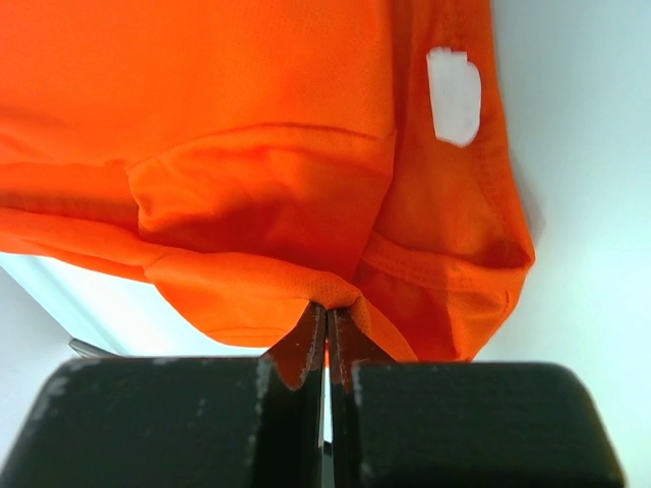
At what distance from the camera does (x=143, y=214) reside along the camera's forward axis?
9.06 inches

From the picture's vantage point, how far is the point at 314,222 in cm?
18.2

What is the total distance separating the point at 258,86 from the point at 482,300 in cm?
12.9

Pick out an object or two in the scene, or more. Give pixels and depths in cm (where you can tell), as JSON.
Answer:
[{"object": "white label", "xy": [454, 96]}, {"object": "t-shirt", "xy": [234, 153], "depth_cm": 18.2}]

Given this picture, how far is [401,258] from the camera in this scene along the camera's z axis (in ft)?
0.579

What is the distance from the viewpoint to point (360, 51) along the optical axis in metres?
0.131

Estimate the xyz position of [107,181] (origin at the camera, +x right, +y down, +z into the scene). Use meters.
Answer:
(-0.141, -0.040, 0.251)

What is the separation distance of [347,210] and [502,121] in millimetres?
71

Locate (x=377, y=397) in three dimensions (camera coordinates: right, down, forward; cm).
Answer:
(0.4, 1.3, 3.4)

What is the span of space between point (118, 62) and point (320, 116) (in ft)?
0.365

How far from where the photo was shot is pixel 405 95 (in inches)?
5.50

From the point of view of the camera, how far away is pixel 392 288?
0.182 m

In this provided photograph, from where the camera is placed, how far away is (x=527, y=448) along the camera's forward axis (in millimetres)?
31

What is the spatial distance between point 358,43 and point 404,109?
0.093ft

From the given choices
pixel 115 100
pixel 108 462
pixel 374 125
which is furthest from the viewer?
pixel 115 100

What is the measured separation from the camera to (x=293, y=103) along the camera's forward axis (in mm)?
154

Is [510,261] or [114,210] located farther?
[114,210]

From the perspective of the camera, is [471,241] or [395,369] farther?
[471,241]
